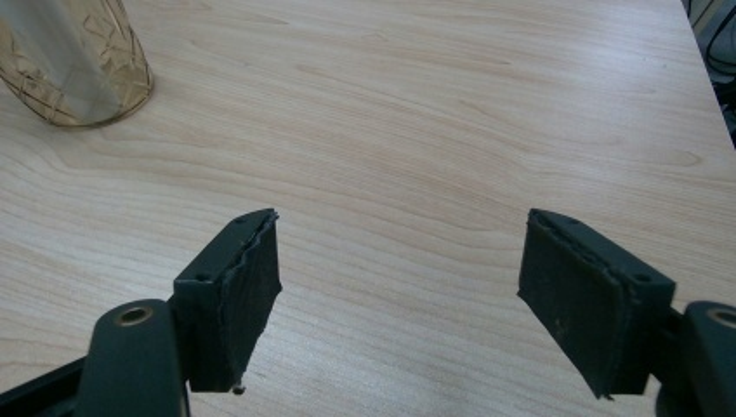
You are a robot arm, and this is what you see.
Query: From where this photo was taken, how far away is point column 269, row 325? Tell me briefly.
Result: About 15.3cm from the camera.
Query: Check whether point column 77, row 303 lies at a greater depth than the mug @ column 73, row 59.
Result: no
Query: camera to point column 469, row 73 distance pls
Tell me briefly.
Result: 26.4cm.
Query: Checking: how far is the mug @ column 73, row 59 from point column 469, row 73? Tell me briefly.
Result: Roughly 23.7cm.
